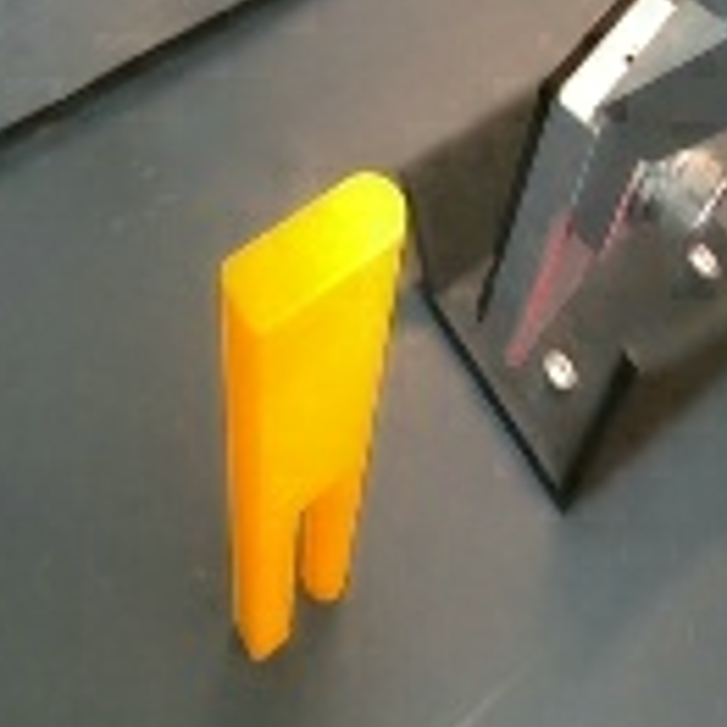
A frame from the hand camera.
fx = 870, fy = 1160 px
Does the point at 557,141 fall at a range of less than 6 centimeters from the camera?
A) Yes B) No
B)
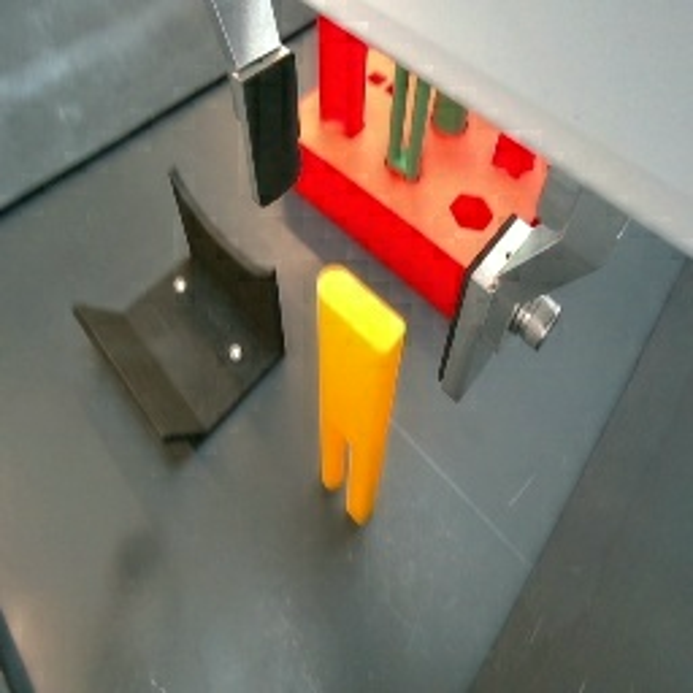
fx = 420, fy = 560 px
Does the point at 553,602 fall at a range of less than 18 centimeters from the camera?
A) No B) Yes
A)
